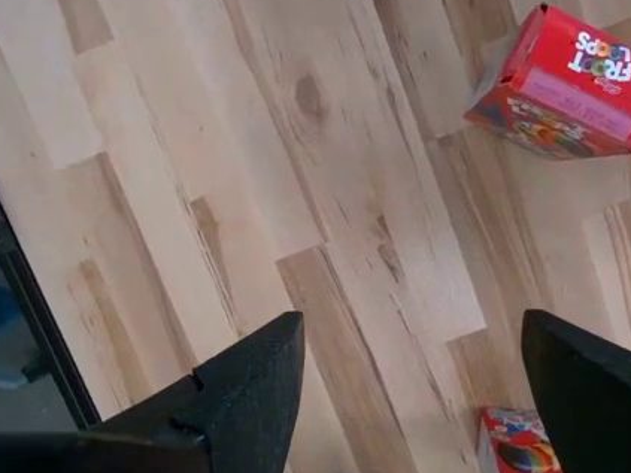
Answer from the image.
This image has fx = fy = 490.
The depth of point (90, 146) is 382 millimeters.
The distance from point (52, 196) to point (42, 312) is 93 millimeters.
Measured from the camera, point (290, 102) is 354 millimeters away.
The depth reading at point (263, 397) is 79 millimeters.
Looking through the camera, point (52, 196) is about 392 millimeters away.
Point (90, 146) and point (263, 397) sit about 354 millimeters from each other.
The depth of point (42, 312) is 405 millimeters.
